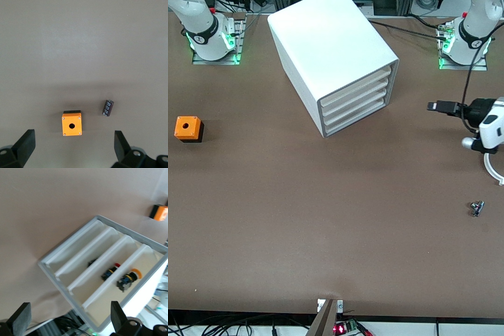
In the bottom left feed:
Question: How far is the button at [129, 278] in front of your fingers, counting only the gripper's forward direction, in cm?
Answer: Moving straight along its axis, the tool tip reaches the level of the button at [129, 278] after 24.6 cm.

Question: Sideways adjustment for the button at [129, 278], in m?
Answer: To be in line with the button at [129, 278], the fingertips should slide 0.158 m right.

